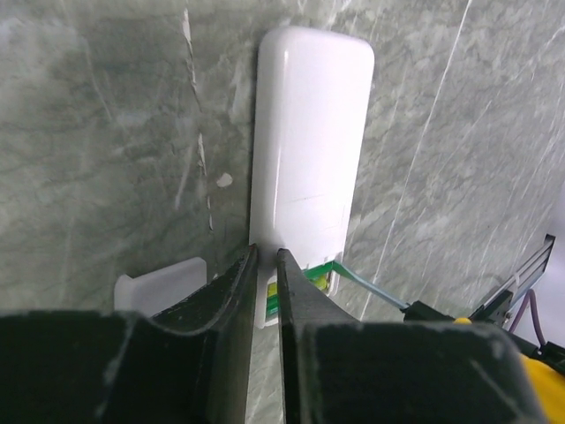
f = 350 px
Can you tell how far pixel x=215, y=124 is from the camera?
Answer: 132 millimetres
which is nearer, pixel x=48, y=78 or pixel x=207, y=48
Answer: pixel x=48, y=78
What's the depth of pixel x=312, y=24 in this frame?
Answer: 145 millimetres
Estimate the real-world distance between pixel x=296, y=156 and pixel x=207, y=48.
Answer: 51 millimetres
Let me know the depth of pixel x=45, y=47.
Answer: 93 millimetres
